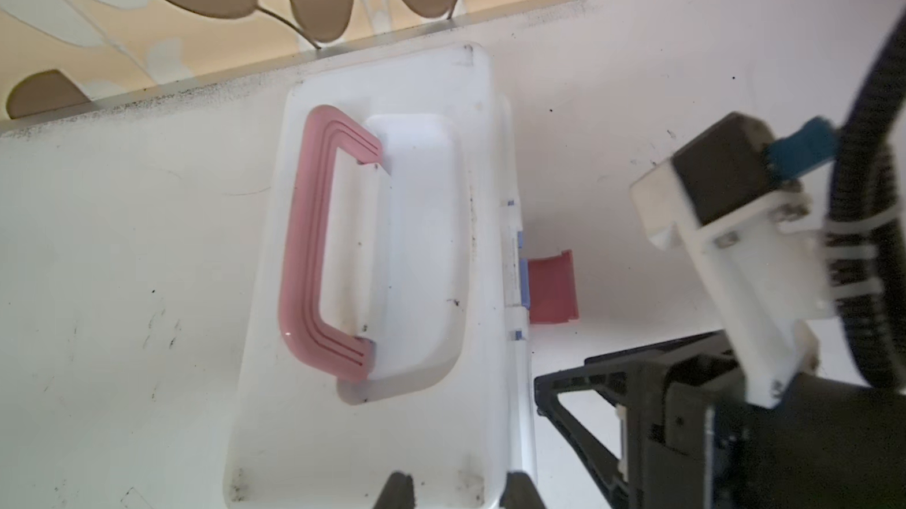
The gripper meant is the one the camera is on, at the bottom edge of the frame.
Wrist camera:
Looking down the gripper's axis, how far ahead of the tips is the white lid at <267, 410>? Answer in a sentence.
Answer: Counting only the direction the gripper points, the white lid at <267, 410> is ahead of the jaw tips by 7 centimeters.
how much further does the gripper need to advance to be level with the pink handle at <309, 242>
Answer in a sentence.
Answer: To be level with the pink handle at <309, 242>, the gripper must still advance 9 centimeters.
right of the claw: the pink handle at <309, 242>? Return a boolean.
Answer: False
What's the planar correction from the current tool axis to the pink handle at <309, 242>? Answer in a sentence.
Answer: The in-plane displacement from the gripper axis to the pink handle at <309, 242> amounts to 6 centimeters left and 3 centimeters up.
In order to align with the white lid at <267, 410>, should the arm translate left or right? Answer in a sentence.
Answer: From the hand's current position, the white lid at <267, 410> is to the left.
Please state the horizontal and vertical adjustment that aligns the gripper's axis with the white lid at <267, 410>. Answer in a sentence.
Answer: Aligning the claw with the white lid at <267, 410> in gripper coordinates takes 8 centimeters left and 4 centimeters down.
